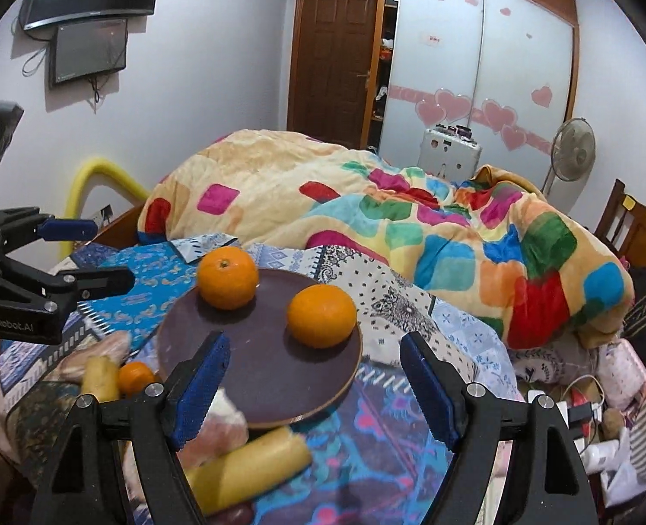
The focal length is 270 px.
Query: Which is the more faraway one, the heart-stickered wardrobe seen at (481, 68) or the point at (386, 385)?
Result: heart-stickered wardrobe seen at (481, 68)
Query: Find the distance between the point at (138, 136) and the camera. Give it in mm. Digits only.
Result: 1062
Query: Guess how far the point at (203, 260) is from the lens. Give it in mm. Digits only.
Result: 261
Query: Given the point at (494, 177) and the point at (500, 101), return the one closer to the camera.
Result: point at (494, 177)
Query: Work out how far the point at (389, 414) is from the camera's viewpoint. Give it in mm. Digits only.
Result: 199
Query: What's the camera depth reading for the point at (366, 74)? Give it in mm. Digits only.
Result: 2000
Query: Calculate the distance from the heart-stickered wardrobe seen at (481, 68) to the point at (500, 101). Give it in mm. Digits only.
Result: 268
